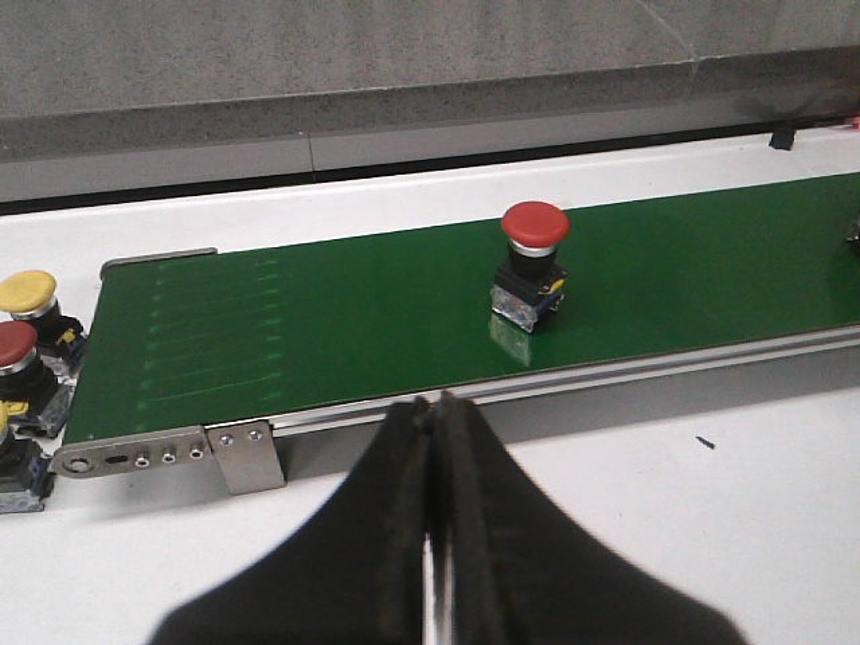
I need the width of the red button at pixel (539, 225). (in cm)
4 cm.
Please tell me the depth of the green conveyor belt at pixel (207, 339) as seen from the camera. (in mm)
416 mm.
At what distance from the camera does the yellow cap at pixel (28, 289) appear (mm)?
441 mm.
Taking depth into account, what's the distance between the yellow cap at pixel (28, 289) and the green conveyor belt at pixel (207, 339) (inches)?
5 in.
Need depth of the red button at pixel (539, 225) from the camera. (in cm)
39 cm.
